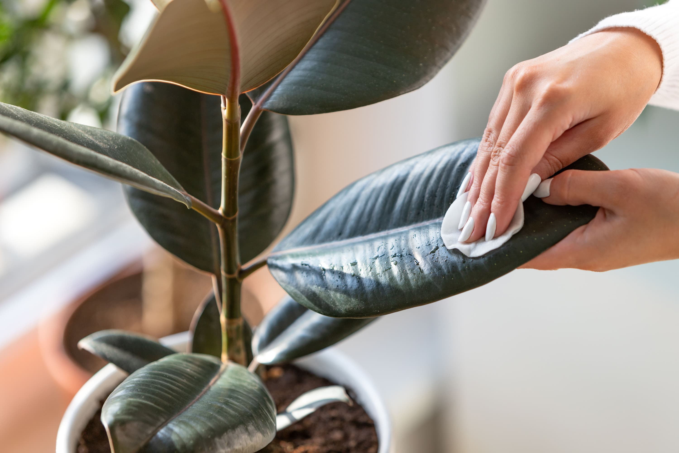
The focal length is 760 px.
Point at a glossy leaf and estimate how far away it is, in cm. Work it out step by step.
Position in the image: (406, 239)
Edges: (270, 269), (604, 168)
Apparent size = sqrt((604 - 270)^2 + (269 - 168)^2) = 349 px
Physical size ≈ 23.2 cm
Distance from the camera = focal length * physical size / apparent size = 760 * 23.2 / 349 = 50.5 cm
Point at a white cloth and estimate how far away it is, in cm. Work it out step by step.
Position in the image: (481, 243)
Edges: (441, 229), (518, 231)
Apparent size = sqrt((518 - 441)^2 + (231 - 229)^2) = 77 px
Physical size ≈ 4.8 cm
Distance from the camera = focal length * physical size / apparent size = 760 * 4.8 / 77 = 47.4 cm
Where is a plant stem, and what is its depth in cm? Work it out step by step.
Position in the image: (231, 235)
Edges: (229, 100), (231, 359)
Apparent size = sqrt((231 - 229)^2 + (359 - 100)^2) = 259 px
Physical size ≈ 19.1 cm
Distance from the camera = focal length * physical size / apparent size = 760 * 19.1 / 259 = 56.0 cm
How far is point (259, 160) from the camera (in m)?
0.647
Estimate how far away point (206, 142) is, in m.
0.648
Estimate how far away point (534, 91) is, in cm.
46.8
